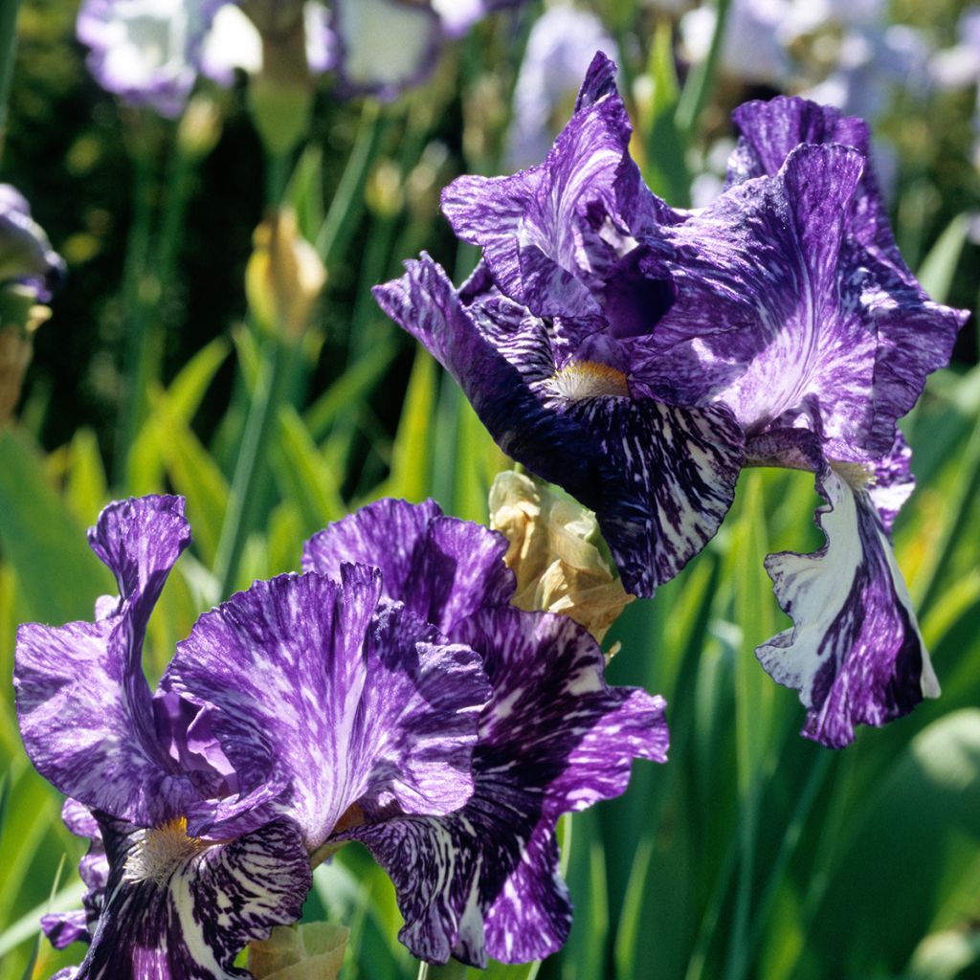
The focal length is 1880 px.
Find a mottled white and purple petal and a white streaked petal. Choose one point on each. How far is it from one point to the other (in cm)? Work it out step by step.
Mottled white and purple petal: at (580, 433), depth ≈ 38.1 cm
White streaked petal: at (848, 622), depth ≈ 40.7 cm
Offset in the image plane ≈ 7.2 cm
Depth offset = 40.7 - 38.1 = 2.6 cm
Total distance = √(offset in the image plane² + depth offset²) = √(7.2² + 2.6²) = 7.7 cm
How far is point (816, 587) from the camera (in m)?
0.41
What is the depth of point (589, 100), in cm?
39.5
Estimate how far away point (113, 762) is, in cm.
37.1
